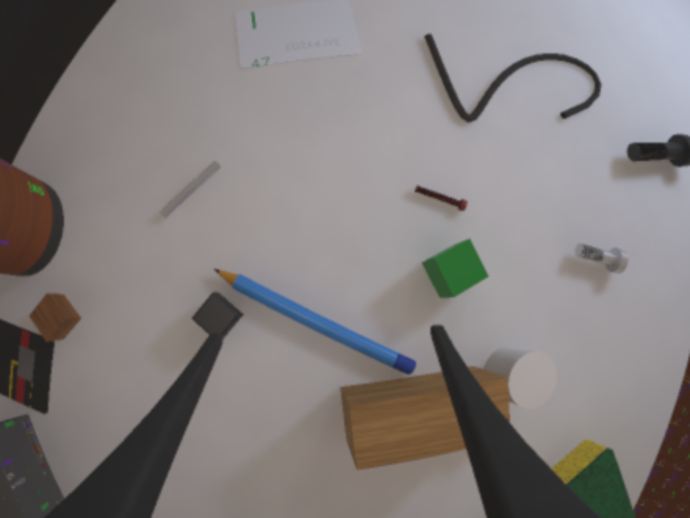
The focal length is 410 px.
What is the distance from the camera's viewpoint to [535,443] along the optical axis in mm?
249

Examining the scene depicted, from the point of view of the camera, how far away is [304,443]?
23.4 centimetres

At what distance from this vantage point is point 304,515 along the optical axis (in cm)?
22.8

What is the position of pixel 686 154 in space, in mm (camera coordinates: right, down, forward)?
(303, -92, 268)

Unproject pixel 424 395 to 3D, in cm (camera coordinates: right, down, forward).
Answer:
(4.0, 6.9, 19.8)

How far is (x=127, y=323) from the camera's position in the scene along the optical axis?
230 millimetres

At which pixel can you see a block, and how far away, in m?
[216, 315], 0.218 m

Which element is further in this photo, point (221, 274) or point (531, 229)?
point (531, 229)

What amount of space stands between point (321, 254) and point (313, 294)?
25 millimetres

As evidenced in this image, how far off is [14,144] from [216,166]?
489mm

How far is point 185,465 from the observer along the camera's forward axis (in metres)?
0.224

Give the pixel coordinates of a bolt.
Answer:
(442,197)

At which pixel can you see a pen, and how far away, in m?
(318,323), 0.233 m

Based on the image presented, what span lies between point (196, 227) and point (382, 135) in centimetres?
13.3

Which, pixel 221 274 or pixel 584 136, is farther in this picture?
pixel 584 136

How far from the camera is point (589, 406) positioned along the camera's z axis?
25.7cm

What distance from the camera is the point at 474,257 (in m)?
0.231

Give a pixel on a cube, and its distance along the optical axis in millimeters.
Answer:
(55, 316), 205 millimeters

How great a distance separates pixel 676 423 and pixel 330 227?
1.940 meters

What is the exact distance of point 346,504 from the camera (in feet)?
0.761
